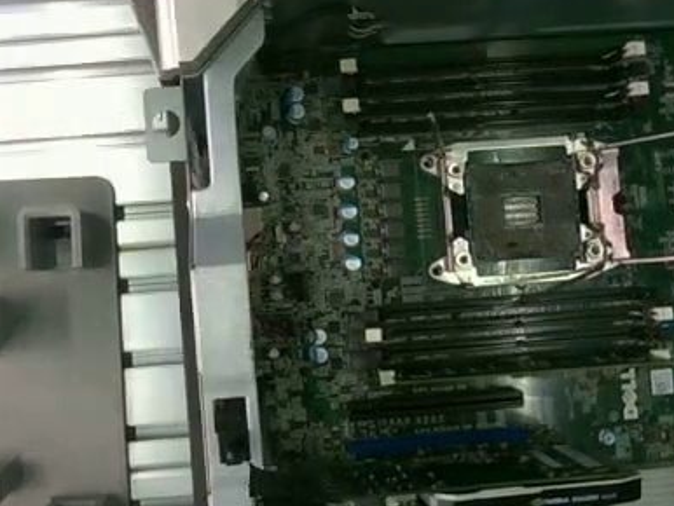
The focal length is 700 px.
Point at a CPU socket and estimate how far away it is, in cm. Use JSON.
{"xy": [522, 198], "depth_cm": 36.0}
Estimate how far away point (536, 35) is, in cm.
36.5
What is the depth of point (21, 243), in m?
0.331
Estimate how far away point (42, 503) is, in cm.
36.3
